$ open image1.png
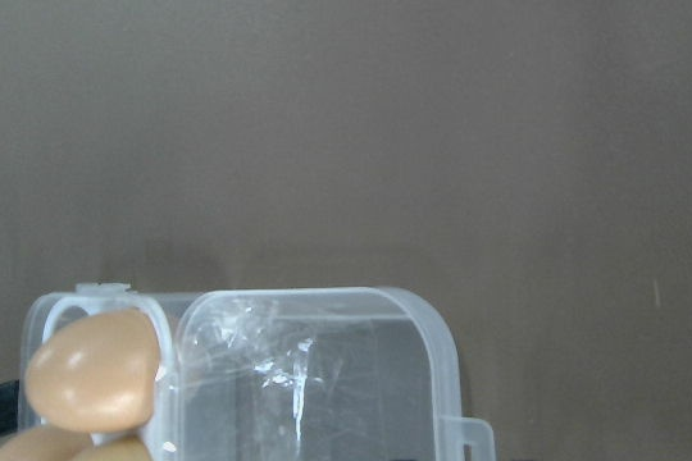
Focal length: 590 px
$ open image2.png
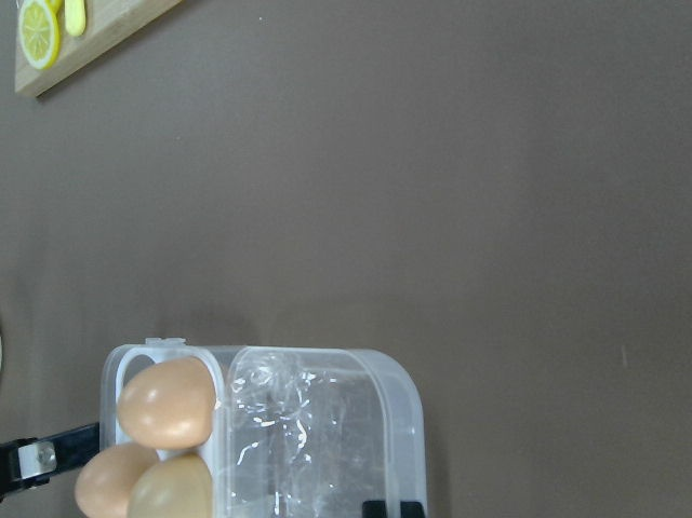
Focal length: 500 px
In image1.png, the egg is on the left.
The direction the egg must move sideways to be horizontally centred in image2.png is right.
